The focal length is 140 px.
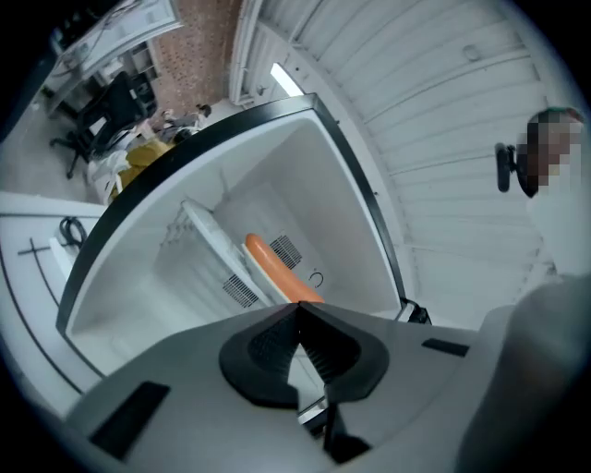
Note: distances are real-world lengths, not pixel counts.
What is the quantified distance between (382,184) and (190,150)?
190.0cm

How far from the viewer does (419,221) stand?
5.144ft

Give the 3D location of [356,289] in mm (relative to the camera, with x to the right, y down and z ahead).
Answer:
(146, 133, 310)

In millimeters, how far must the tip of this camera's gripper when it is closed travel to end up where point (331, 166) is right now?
141

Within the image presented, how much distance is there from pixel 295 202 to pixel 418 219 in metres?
2.14

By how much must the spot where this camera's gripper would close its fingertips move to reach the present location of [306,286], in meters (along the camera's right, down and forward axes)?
(0.006, 0.023, 0.087)

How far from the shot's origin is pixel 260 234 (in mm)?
308

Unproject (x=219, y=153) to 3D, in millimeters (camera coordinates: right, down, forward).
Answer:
(-61, -65, 93)

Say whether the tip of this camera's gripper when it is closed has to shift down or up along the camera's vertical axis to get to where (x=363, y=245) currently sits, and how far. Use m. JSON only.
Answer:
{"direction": "up", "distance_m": 0.038}

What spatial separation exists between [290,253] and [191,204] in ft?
0.81

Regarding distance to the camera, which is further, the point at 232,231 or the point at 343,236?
the point at 232,231

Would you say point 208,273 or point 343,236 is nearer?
point 343,236

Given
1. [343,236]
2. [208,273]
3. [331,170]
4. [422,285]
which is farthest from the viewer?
[422,285]

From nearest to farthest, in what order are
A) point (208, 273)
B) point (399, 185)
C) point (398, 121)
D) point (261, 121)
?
point (261, 121), point (208, 273), point (398, 121), point (399, 185)

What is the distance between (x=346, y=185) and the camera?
0.15m

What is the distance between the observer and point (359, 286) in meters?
0.29

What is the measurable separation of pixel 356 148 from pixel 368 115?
0.47 metres

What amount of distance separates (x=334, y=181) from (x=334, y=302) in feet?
0.98

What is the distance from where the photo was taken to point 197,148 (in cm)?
8.4

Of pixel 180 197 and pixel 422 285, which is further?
pixel 422 285

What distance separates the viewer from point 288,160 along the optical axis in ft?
0.61

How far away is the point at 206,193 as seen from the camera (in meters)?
0.14

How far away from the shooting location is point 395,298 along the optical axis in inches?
8.53

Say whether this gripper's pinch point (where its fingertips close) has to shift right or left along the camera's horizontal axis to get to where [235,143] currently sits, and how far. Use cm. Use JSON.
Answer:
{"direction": "left", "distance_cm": 5.8}

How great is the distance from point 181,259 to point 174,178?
0.791 ft

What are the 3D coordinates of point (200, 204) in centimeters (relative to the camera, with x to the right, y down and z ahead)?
(-12.2, -3.9, 15.5)

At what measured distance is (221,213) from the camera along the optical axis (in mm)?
268
